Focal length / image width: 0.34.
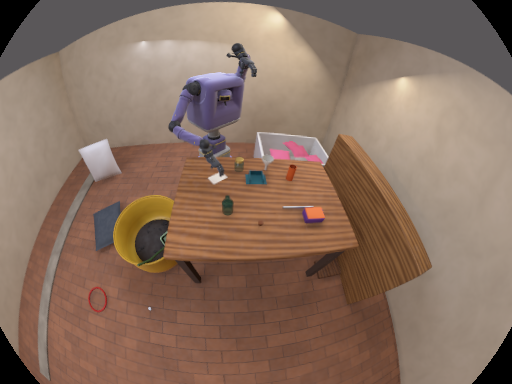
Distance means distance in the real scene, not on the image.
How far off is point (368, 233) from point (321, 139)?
2.286 metres

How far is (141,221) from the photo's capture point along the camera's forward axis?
1.652 meters

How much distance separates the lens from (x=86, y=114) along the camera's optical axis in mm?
1910

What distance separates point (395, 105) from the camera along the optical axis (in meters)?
1.330

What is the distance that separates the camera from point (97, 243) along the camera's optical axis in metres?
1.315

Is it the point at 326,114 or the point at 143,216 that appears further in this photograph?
the point at 326,114

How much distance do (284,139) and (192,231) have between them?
204.8 centimetres

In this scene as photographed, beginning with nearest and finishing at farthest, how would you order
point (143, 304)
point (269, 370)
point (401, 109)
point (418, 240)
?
point (418, 240) < point (269, 370) < point (143, 304) < point (401, 109)

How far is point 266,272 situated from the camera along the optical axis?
1.557 m

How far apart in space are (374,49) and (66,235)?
4786mm

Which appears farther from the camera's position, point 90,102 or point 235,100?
point 90,102

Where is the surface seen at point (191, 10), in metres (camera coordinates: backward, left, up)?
(-1.243, 0.829, 2.334)

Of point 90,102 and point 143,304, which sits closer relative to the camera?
point 143,304

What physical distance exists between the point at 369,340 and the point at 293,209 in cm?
169.3

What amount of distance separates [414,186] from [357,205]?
687 millimetres

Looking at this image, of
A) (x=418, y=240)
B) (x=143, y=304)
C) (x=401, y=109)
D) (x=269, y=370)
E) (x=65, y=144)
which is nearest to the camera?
(x=418, y=240)

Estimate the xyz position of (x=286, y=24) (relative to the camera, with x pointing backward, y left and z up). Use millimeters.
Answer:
(-1533, -407, 2234)

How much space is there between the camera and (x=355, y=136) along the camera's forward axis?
2.136 meters

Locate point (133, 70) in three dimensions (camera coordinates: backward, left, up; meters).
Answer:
(-1.690, 1.829, 1.814)

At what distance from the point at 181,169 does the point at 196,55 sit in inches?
65.82

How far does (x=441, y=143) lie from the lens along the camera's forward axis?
85.2cm

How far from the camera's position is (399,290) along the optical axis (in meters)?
1.214

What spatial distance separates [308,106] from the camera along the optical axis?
2539 mm
